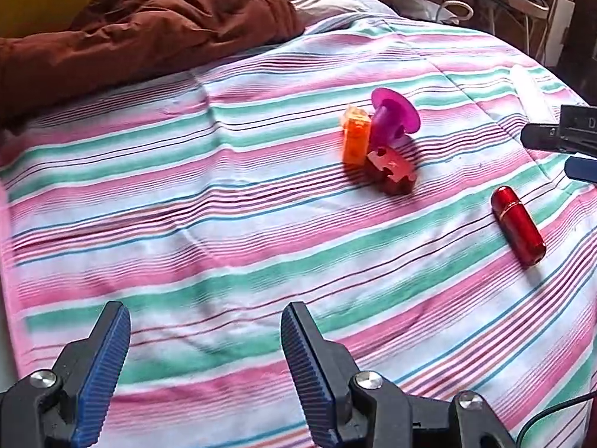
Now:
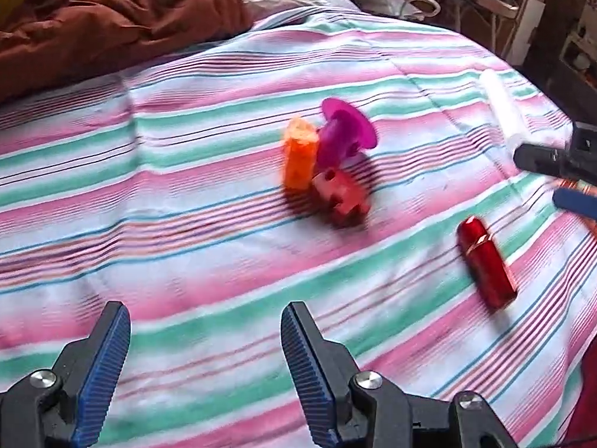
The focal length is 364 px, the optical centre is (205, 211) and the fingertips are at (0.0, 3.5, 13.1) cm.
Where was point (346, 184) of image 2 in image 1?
[396, 160]
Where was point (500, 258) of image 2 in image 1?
[532, 223]
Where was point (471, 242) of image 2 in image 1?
[504, 207]
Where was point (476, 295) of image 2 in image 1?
[511, 253]
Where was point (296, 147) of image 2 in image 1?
[353, 128]
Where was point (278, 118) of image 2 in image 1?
[334, 108]
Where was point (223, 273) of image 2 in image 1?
[297, 229]
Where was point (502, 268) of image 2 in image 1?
[533, 230]
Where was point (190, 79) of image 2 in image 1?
[256, 76]
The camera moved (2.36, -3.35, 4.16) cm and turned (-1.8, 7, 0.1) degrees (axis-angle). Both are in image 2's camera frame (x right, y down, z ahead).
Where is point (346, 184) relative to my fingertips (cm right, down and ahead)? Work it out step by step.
Match in image 1: (396, 160)
Lens distortion: too large to triangulate
Depth ≈ 25.0 cm
Right of the camera ≈ 10.3 cm
Down from the camera ≈ -1.9 cm
From the fingertips = (right, down, depth) − fingertips = (10.3, -1.9, 25.0) − (0.0, 3.5, 13.1) = (10.3, -5.4, 11.9) cm
If I closed now, would that point be between the fingertips? no
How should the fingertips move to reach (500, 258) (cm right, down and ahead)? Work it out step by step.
Match in image 1: (532, 223)
Lens distortion: too large to triangulate
Depth ≈ 19.3 cm
Right of the camera ≈ 21.0 cm
Down from the camera ≈ 3.4 cm
From the fingertips = (right, down, depth) − fingertips = (21.0, 3.4, 19.3) − (0.0, 3.5, 13.1) = (21.0, -0.1, 6.2) cm
If I closed now, would that point be between the fingertips? no
